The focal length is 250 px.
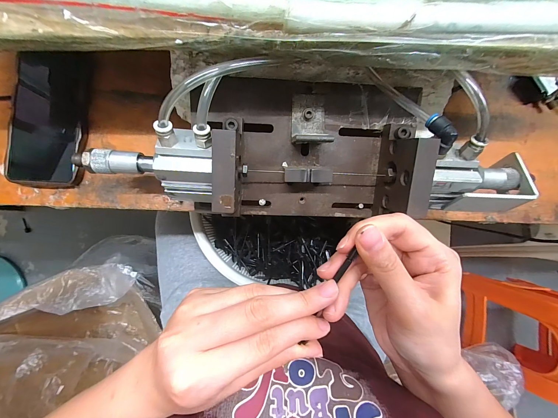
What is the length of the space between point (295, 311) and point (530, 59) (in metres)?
0.273

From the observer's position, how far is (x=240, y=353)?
0.128 m

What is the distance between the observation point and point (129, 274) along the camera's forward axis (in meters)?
0.549

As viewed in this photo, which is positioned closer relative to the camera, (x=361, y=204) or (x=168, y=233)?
(x=361, y=204)

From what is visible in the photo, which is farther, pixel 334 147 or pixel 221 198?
pixel 334 147

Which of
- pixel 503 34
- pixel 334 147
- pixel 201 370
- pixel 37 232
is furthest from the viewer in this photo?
pixel 37 232

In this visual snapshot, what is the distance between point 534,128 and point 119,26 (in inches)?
19.71

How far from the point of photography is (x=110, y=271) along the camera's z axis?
56.4 centimetres

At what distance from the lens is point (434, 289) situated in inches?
6.04

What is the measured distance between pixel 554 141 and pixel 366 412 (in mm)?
441

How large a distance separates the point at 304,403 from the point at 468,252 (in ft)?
3.987

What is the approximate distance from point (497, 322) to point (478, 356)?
2.235 feet

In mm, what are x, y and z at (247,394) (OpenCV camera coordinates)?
(-23, 135, 178)

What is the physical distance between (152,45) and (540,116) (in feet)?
1.603

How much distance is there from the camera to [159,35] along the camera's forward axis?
7.04 inches

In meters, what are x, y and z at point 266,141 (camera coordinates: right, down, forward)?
(-0.014, -0.075, 0.270)

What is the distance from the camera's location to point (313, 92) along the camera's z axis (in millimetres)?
262

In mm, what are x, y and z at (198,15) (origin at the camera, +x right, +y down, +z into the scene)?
(-56, -136, 172)

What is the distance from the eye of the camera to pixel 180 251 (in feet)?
1.570

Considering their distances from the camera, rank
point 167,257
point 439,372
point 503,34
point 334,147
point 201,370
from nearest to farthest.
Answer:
point 201,370 → point 439,372 → point 503,34 → point 334,147 → point 167,257

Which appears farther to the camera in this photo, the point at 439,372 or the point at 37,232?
the point at 37,232

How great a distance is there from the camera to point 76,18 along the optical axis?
171mm

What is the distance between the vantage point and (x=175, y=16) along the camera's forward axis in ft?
0.565
